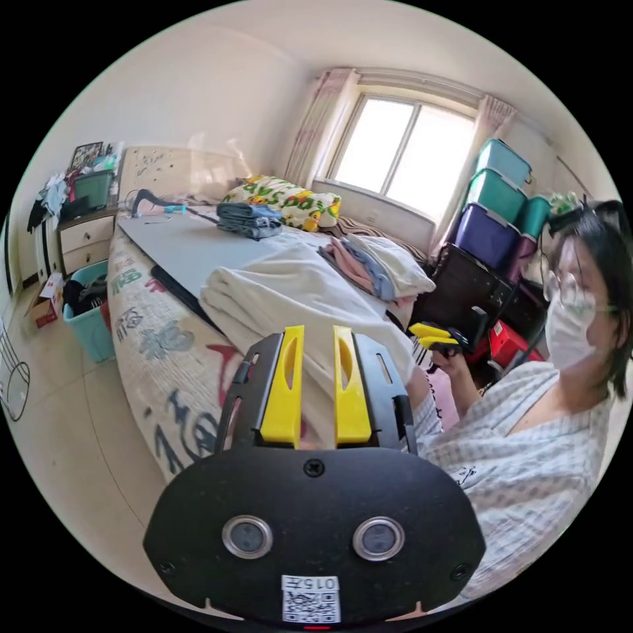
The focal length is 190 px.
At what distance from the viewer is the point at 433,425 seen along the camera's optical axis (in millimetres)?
599

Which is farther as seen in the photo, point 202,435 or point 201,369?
point 201,369

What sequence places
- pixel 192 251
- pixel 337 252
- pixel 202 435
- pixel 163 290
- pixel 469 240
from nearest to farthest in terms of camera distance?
1. pixel 202 435
2. pixel 163 290
3. pixel 192 251
4. pixel 337 252
5. pixel 469 240

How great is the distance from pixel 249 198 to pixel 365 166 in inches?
67.71

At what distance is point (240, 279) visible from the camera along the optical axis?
32.7 cm

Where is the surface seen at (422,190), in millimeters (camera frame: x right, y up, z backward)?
(1320, 1677, -1761)

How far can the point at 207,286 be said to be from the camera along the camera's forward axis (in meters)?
0.34

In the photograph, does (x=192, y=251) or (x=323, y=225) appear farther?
(x=323, y=225)

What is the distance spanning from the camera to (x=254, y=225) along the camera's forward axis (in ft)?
2.78

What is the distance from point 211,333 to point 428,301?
155.2cm

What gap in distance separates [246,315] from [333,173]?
2.99 m

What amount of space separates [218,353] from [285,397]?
0.835 feet

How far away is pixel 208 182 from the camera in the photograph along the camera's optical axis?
1749 mm

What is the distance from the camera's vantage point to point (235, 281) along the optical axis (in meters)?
0.33

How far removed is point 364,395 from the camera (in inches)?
2.95

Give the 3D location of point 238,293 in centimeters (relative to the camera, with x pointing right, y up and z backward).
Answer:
(-14.9, 5.6, -32.3)

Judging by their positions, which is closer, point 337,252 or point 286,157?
point 337,252

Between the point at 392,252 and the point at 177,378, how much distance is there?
93.7 cm

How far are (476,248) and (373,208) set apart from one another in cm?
137.3

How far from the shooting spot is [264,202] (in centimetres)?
157.9

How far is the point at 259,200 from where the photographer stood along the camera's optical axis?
1.58m

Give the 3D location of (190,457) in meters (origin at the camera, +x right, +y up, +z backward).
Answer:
(-0.162, -0.169, -0.162)

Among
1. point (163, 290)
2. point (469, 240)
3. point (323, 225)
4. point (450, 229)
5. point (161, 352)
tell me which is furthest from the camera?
point (323, 225)
